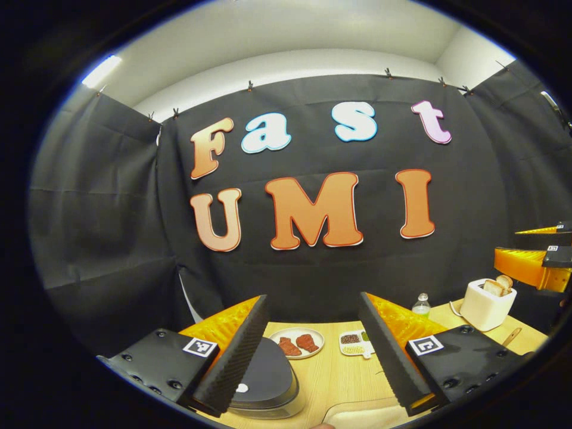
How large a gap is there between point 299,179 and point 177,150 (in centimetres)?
80.1

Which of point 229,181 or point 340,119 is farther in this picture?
point 229,181

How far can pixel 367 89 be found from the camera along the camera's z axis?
2.181 feet

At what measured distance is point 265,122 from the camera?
2.588 ft

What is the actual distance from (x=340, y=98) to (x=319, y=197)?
558 millimetres

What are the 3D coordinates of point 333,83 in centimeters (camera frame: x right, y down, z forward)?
(20.6, -74.6, 71.7)

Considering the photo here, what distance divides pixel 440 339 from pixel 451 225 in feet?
2.37

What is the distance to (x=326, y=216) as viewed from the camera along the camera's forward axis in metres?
0.68

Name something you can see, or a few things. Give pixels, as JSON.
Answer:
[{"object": "white button", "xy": [241, 388]}, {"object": "dark rice cooker", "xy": [266, 378]}]

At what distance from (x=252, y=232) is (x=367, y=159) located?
0.56 metres

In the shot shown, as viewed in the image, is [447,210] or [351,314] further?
[351,314]

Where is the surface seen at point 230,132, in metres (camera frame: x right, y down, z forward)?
(-0.290, -0.460, 0.845)

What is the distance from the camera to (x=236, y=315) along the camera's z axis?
4.20 inches

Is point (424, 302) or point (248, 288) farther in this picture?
point (248, 288)

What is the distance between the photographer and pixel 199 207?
2.854 ft

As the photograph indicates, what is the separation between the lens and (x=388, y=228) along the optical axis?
617mm

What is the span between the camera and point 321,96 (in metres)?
0.73

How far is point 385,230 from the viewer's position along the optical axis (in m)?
0.62
